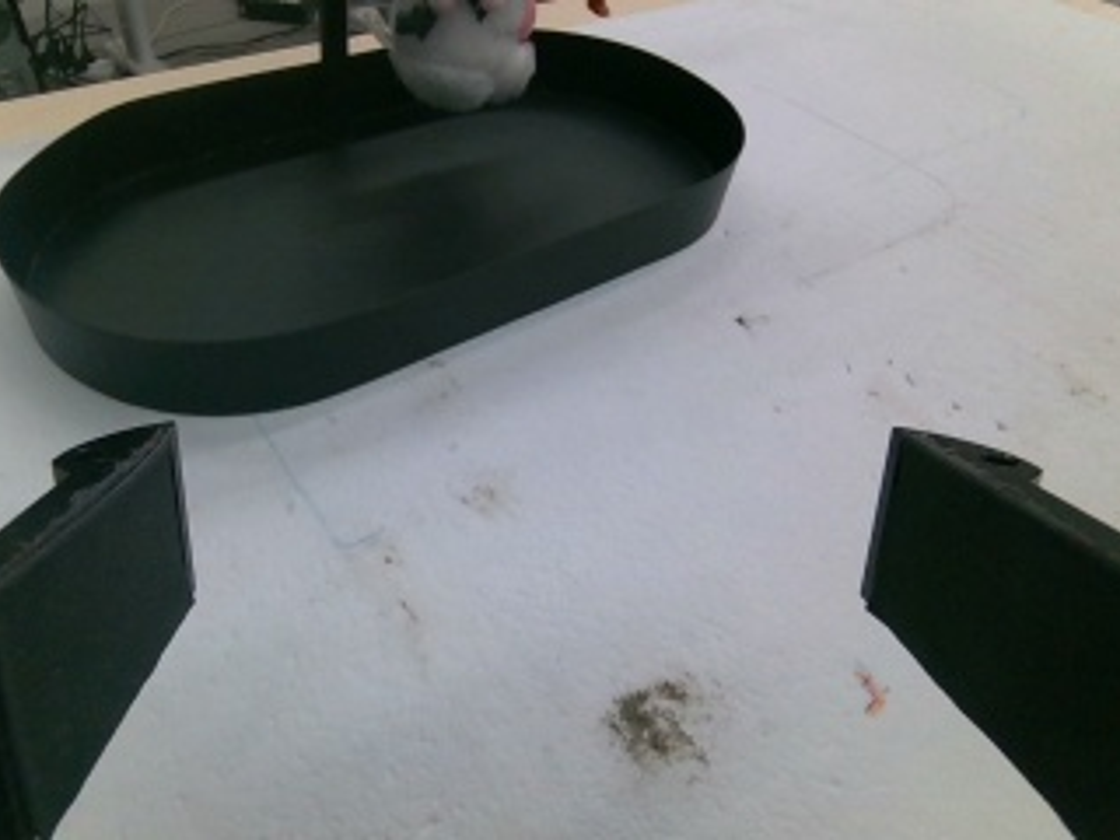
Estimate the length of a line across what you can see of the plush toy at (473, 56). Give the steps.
Physical size ≈ 6.0 cm
Endpoints: (390, 56), (533, 56)
Apparent size = 533 − 390 = 143 px
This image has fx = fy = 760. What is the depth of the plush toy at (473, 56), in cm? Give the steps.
Depth = focal length × physical size ÷ apparent size = 760 × 6.0 ÷ 143 = 31.9 cm
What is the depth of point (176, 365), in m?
0.216
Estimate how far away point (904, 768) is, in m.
0.174
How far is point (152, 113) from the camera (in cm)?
29.8
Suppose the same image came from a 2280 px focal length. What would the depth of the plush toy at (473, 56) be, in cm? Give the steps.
Depth = focal length × physical size ÷ apparent size = 2280 × 6.0 ÷ 143 = 95.7 cm
